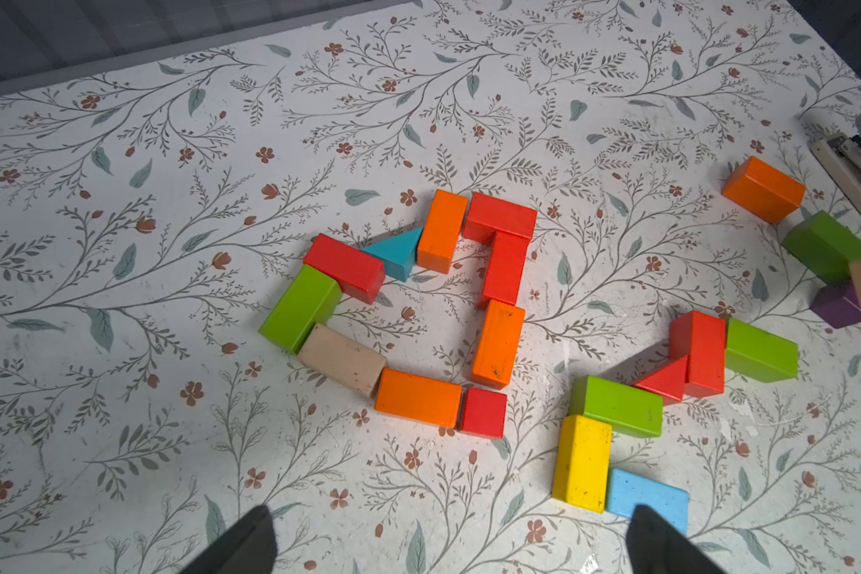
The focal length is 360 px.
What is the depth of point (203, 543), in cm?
24.6
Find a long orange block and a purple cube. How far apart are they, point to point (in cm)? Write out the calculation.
Long orange block: pixel (440, 236), depth: about 30.3 cm
Purple cube: pixel (834, 303), depth: about 32.9 cm
Difference in the image plane: about 36.3 cm
Depth difference = 32.9 - 30.3 = 2.6 cm
Distance = sqrt(difference in the image plane^2 + depth difference^2) = sqrt(36.3^2 + 2.6^2) = 36.4 cm
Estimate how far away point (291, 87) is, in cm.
37.4
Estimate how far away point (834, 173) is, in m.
0.399
